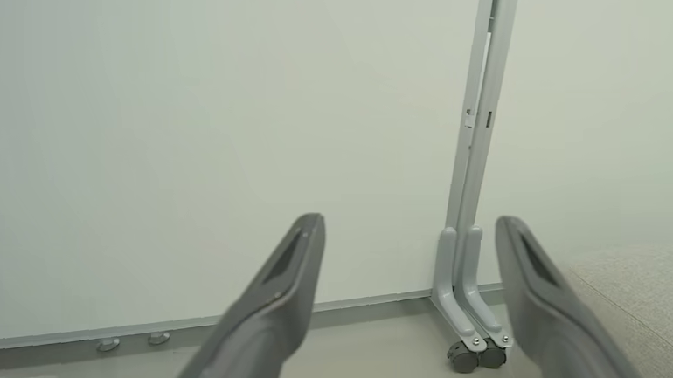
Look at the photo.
Okay, the spot at pixel [212, 67] versus the spot at pixel [599, 22]: which one's closer to the camera?
Answer: spot at pixel [212, 67]
Which has the lower depth value, the partition wall at [142, 79] or the spot at pixel [491, 119]?
Answer: partition wall at [142, 79]
From where this photo was taken, how far away is the spot at pixel [436, 93]? Answer in mm.
Answer: 811
Check whether the distance from the camera to the spot at pixel [322, 142] exceeds 1200 millimeters. Write 1 for yes and 0 for no.
Answer: 0
